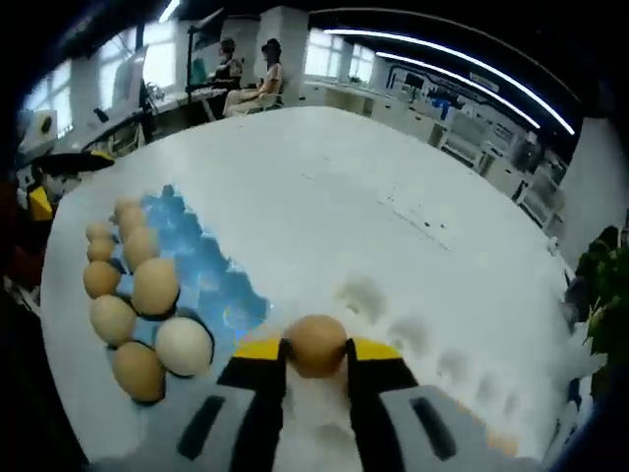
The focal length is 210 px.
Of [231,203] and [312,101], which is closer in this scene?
[231,203]

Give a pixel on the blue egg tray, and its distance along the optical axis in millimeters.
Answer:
(200, 261), 166 millimeters

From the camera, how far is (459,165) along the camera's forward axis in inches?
24.05

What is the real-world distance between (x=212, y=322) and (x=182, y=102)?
207.2 centimetres

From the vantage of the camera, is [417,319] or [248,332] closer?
[248,332]

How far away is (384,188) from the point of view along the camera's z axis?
0.340 meters

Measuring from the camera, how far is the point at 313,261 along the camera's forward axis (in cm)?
21.0

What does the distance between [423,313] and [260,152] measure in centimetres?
38.8

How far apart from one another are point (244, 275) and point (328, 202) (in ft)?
0.564

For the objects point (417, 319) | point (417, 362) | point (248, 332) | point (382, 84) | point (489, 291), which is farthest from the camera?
point (382, 84)

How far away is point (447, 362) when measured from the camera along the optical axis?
14.4 cm

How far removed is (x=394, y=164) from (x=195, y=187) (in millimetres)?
417

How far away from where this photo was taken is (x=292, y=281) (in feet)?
0.617

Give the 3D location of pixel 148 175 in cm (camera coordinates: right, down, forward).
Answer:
(-33.0, -13.4, 28.9)

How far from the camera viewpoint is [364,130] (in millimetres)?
632

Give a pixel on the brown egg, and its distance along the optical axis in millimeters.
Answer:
[316, 345], 104 millimeters

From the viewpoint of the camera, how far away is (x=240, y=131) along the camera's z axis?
0.475 meters

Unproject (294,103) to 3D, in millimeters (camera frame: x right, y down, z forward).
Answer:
(-388, -2397, 2942)

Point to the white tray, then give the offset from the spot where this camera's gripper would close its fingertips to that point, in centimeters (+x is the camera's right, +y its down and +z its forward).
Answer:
[413,334], offset (7.8, 2.9, 3.6)

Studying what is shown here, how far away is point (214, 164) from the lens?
32.9cm
